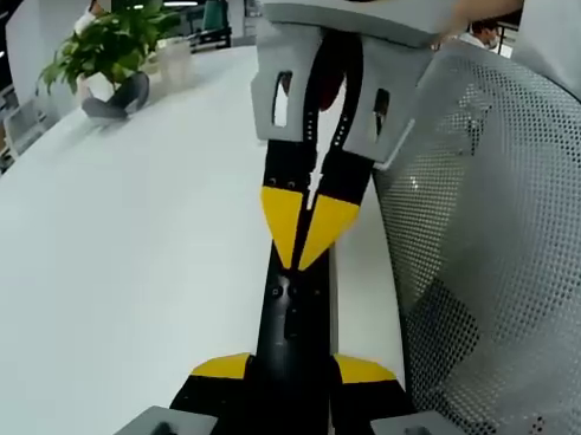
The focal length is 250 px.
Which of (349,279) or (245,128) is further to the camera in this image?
(245,128)

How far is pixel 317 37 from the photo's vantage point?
91 millimetres

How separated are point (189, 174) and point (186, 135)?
0.360 feet

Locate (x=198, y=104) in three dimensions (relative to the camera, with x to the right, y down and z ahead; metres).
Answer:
(-0.175, -0.216, 0.419)

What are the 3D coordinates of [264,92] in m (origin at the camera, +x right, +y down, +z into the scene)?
(-0.012, -0.058, 0.106)

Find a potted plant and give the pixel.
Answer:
(105, 45)

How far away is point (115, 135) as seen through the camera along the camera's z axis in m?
0.369

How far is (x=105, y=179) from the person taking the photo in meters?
0.263

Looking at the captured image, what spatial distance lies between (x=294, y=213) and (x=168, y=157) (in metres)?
0.230

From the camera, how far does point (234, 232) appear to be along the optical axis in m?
0.190

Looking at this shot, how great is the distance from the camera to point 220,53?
1026 mm

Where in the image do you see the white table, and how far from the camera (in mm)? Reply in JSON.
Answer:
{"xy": [117, 270], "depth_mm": 165}

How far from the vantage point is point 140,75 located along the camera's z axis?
422mm

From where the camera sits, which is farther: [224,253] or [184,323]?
[224,253]

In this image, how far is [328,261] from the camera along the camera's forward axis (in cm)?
15.2

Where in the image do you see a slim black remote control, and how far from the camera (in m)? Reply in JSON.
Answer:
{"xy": [291, 329], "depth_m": 0.123}

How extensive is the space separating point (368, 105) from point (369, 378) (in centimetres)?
11.5

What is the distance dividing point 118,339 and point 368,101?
0.204m

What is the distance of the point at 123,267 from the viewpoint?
0.167 metres

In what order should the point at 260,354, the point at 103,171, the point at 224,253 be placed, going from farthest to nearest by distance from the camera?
the point at 103,171 > the point at 224,253 > the point at 260,354
